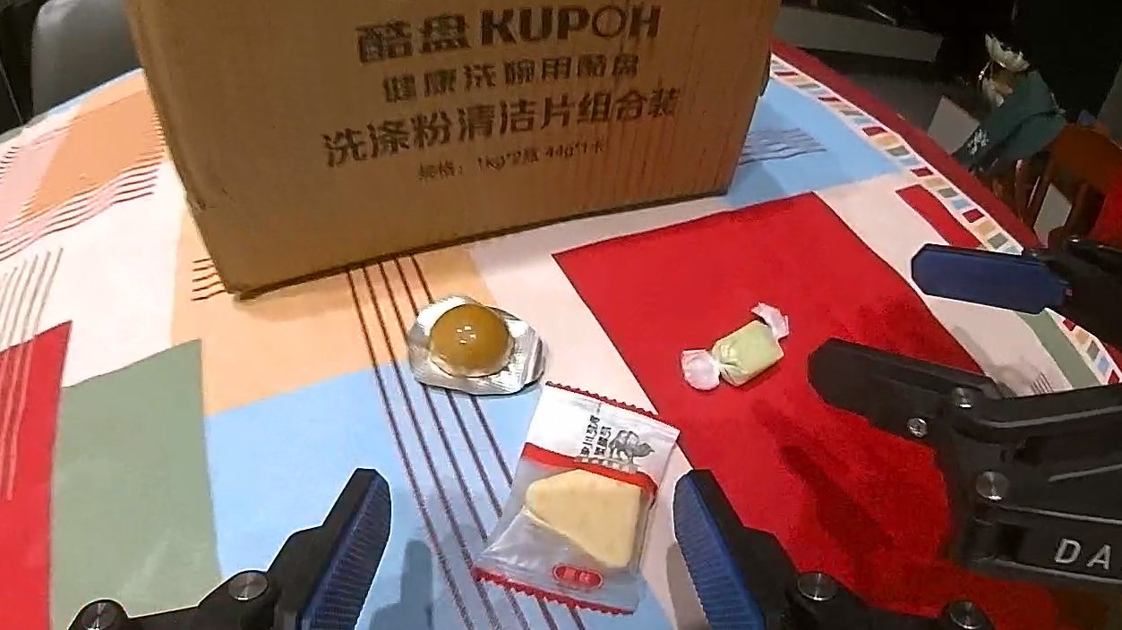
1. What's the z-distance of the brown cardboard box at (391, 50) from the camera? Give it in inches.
Around 6 in
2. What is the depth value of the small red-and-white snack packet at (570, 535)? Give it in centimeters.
Around 13 cm
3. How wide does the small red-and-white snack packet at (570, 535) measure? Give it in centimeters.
Around 4 cm
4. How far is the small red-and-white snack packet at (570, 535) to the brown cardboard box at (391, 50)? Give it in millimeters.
Around 147 mm
